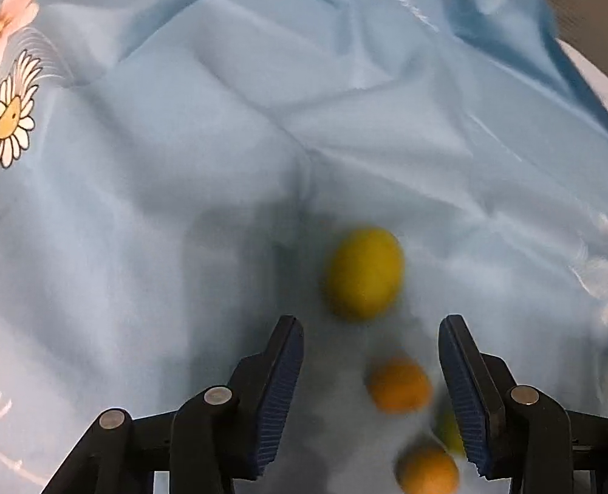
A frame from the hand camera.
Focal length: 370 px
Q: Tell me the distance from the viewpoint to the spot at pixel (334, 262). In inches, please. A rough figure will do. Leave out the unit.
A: 6
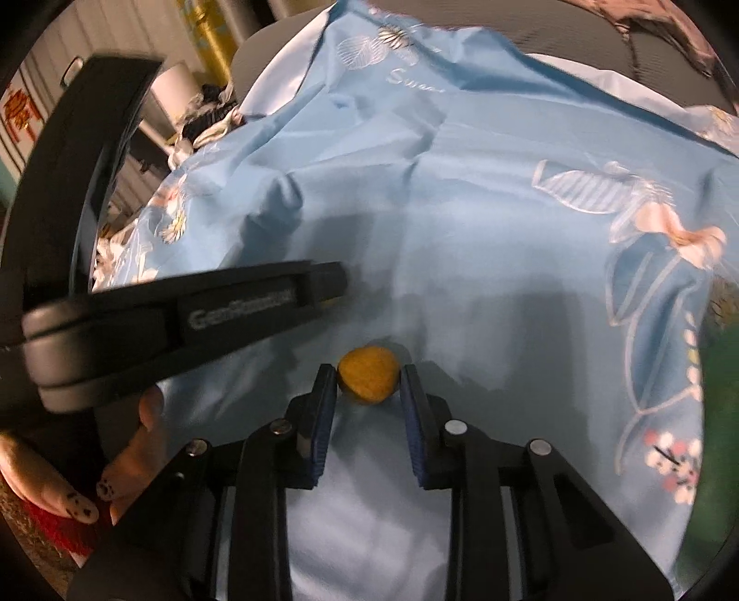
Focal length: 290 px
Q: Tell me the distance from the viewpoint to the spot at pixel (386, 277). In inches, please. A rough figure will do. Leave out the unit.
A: 7
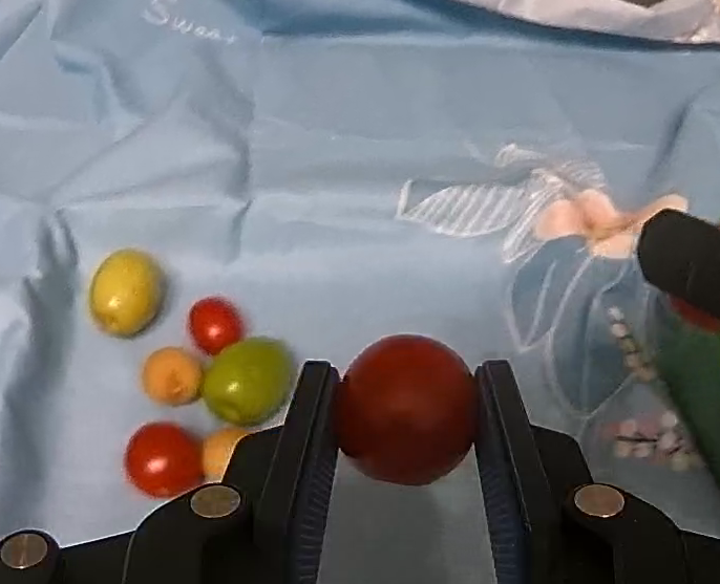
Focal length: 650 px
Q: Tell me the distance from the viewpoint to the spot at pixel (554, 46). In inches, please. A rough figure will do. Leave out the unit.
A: 23
